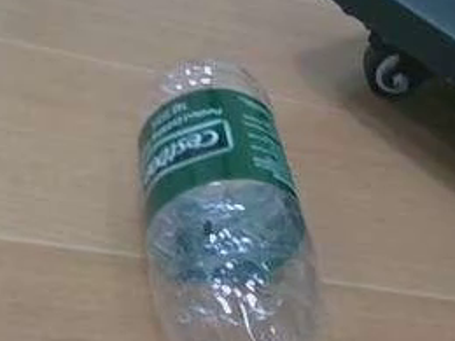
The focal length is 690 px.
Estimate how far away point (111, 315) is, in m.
0.254
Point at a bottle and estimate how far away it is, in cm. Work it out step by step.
Position in the image: (230, 250)
Edges: (152, 277), (311, 254)
Apparent span = sqrt((311 - 152)^2 + (277 - 254)^2) = 161 px
Physical span: about 5.7 cm
Distance = focal length * physical span / apparent span = 690 * 5.7 / 161 = 24.4 cm
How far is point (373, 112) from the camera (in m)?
0.420
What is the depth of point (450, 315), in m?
0.311
